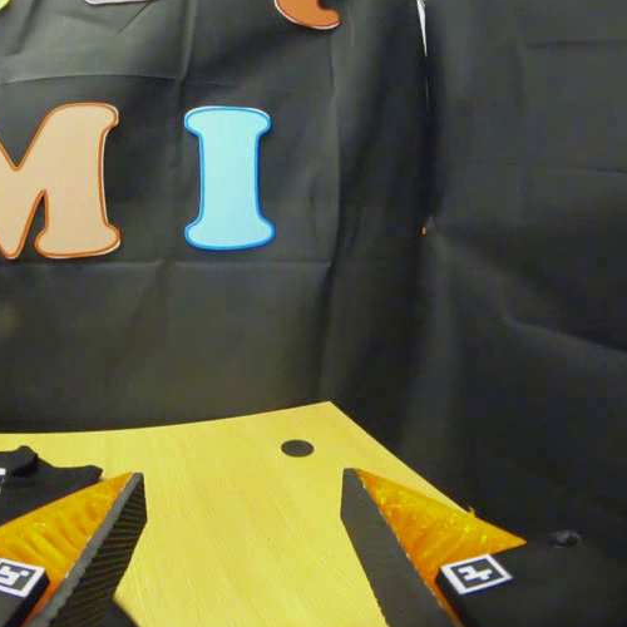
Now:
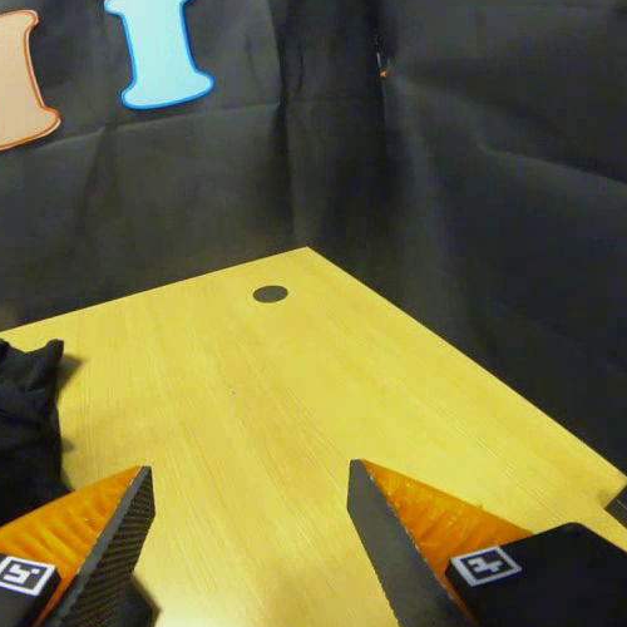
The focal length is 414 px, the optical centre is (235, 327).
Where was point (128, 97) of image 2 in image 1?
[191, 233]
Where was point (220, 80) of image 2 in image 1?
[280, 231]
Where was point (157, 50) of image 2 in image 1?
[226, 186]
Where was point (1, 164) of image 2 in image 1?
[53, 272]
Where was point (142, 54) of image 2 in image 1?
[211, 187]
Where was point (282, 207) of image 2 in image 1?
[313, 370]
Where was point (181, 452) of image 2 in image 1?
[231, 604]
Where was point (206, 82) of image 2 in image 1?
[267, 230]
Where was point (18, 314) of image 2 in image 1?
[44, 422]
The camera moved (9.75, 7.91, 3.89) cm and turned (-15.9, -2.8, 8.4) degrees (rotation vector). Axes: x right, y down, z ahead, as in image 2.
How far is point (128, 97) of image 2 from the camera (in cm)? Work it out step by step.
In image 1: (191, 233)
Lens distortion: too large to triangulate
Estimated depth ≈ 57.8 cm
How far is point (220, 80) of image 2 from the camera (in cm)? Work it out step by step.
In image 1: (280, 231)
Lens distortion: too large to triangulate
Estimated depth ≈ 59.8 cm
